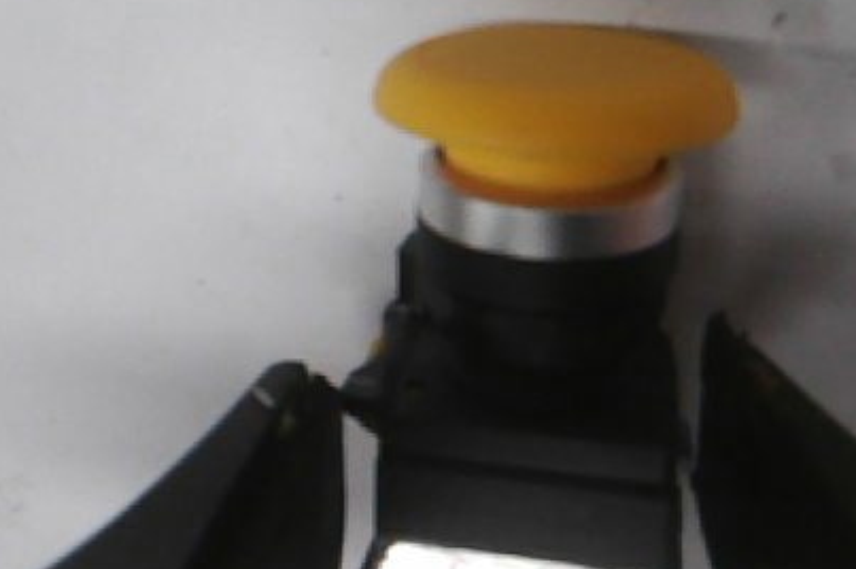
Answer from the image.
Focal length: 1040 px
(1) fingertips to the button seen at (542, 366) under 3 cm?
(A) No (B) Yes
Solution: B
